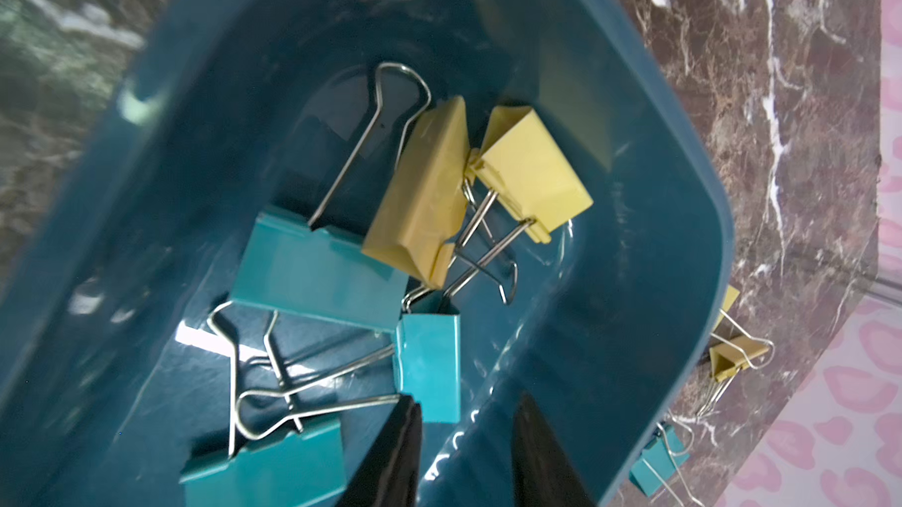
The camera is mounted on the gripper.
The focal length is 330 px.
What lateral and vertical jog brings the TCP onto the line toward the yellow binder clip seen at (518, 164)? 1.8 cm right, 5.4 cm up
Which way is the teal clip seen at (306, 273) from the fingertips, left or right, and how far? 4.8 cm left
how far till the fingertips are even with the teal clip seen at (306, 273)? roughly 2.1 cm
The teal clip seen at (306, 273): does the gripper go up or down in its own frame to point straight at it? up
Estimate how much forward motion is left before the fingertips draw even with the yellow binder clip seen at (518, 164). roughly 4.7 cm
